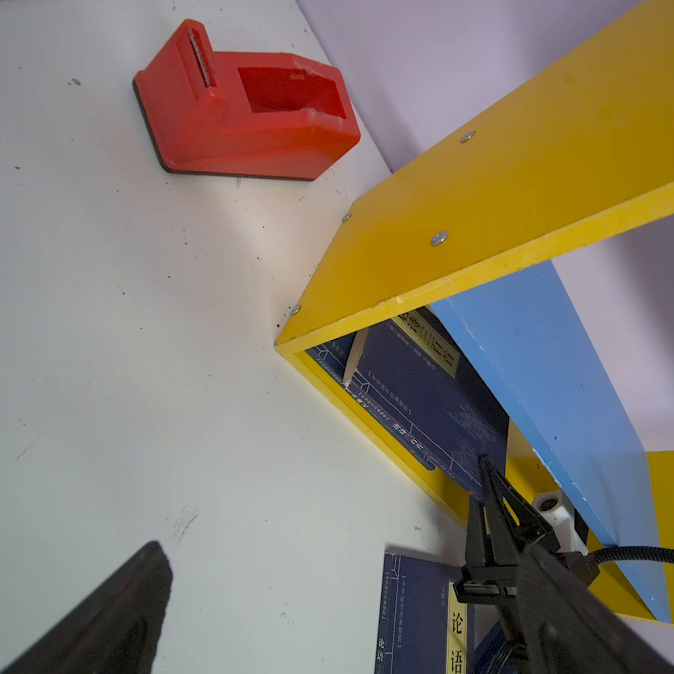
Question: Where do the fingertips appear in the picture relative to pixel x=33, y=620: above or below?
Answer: In the picture, the fingertips are above pixel x=33, y=620.

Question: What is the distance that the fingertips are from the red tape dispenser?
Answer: The red tape dispenser is located 10.0 inches from the end effector's fingertips.

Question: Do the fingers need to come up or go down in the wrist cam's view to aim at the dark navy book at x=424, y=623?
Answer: In image space, the end effector points at the dark navy book at x=424, y=623 after moving down.

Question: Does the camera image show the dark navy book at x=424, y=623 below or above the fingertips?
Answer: The dark navy book at x=424, y=623 appears below the fingertips in the camera image.

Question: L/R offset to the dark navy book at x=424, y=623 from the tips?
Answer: The sideways correction needed to align the end effector with the dark navy book at x=424, y=623 is 2.9 inches right.

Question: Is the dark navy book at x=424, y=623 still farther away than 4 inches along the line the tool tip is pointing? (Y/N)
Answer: Y

